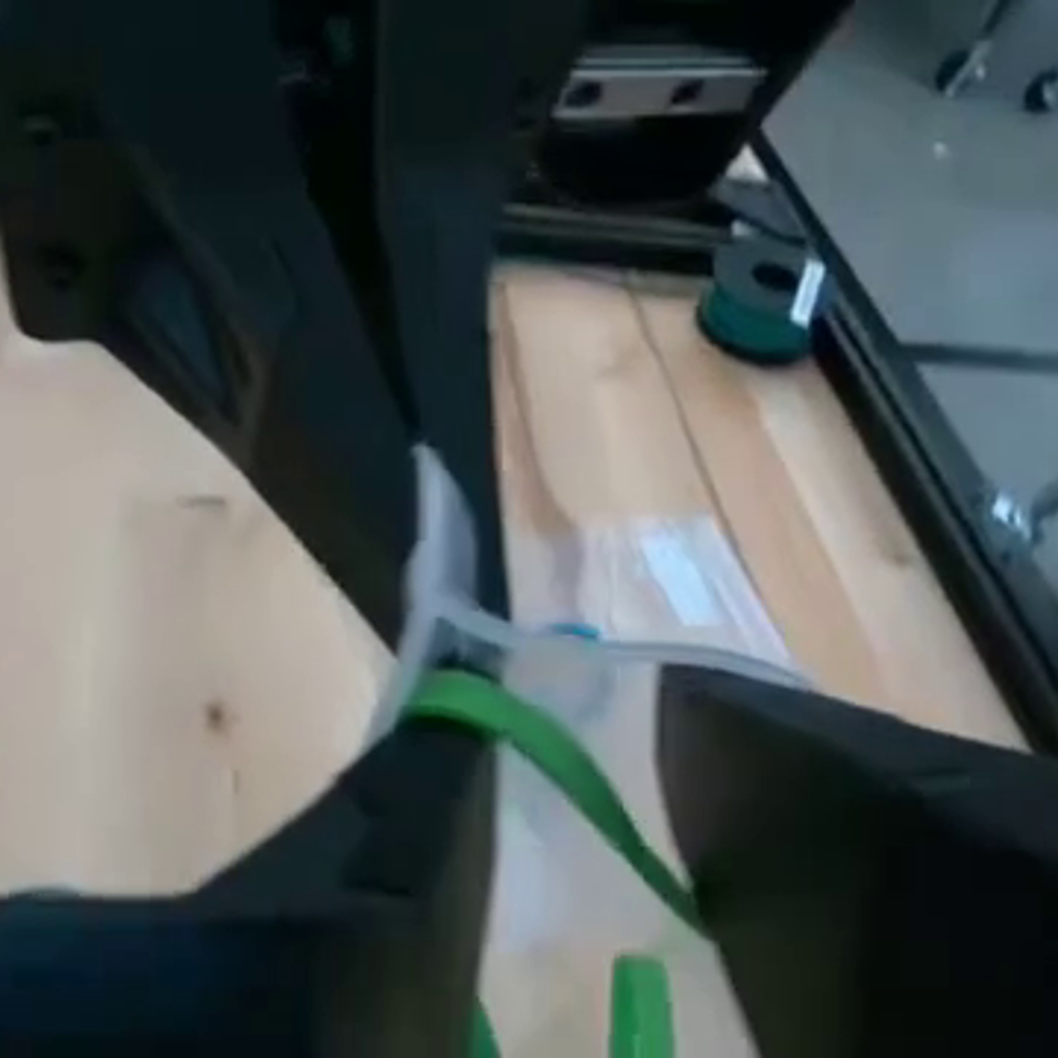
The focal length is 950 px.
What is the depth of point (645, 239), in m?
0.53
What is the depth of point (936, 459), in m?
0.46
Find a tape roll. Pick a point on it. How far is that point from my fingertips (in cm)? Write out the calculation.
Where the fingertips would meet: at (576, 696), depth ≈ 10.9 cm
Tape roll: at (762, 295), depth ≈ 49.1 cm
Forward = object depth − fingertip depth = 49.1 − 10.9 = 38.2 cm
Right of the fingertips ≈ 13.3 cm
Down from the fingertips ≈ -14.2 cm
Total distance = √(forward² + right² + down²) = √(38.2² + 13.3² + (-14.2)²) = 42.9 cm
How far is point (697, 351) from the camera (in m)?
0.50
